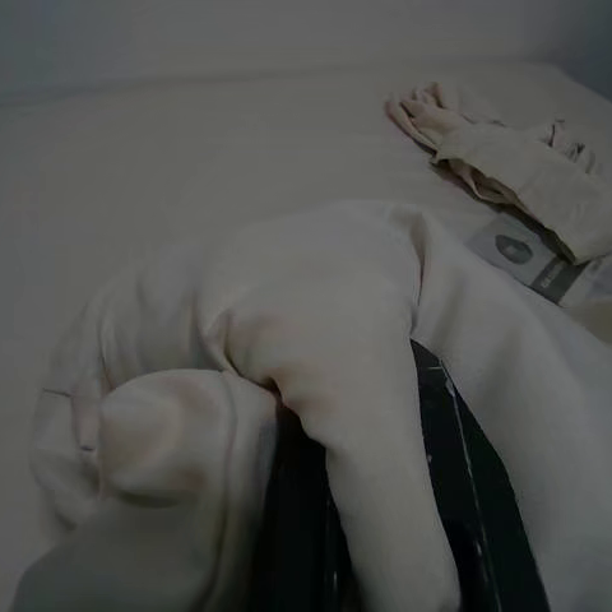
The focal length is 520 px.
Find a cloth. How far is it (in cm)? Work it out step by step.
Pixel: (537, 171)
Opposite edges: (485, 200), (533, 128)
Apparent span = sqrt((533 - 485)^2 + (200 - 128)^2) = 87 px
Actual span ≈ 12.1 cm
Depth = focal length * actual span / apparent span = 520 * 12.1 / 87 = 72.3 cm
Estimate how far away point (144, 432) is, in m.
0.077
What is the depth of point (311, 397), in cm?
7.1
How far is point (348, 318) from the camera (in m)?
0.084
